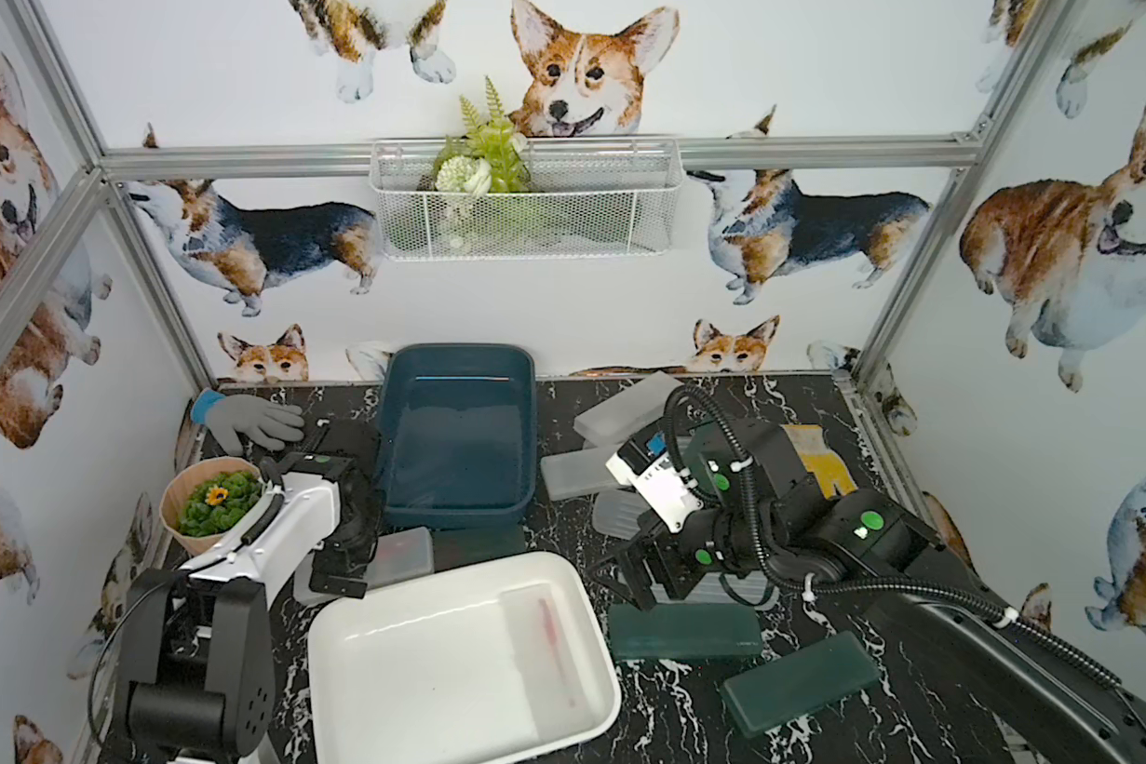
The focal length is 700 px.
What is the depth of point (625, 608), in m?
0.95
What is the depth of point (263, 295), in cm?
114.6
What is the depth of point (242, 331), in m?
1.20
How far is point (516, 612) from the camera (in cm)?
94.0
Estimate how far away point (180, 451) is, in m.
1.20
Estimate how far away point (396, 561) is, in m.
0.96
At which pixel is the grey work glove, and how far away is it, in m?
(235, 418), 1.185 m
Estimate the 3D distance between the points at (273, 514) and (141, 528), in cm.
61.0
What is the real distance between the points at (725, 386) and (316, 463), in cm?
80.7
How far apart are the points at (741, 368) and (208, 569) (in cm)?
103.3
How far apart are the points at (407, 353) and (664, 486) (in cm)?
67.7
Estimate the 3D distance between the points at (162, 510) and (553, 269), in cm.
67.6
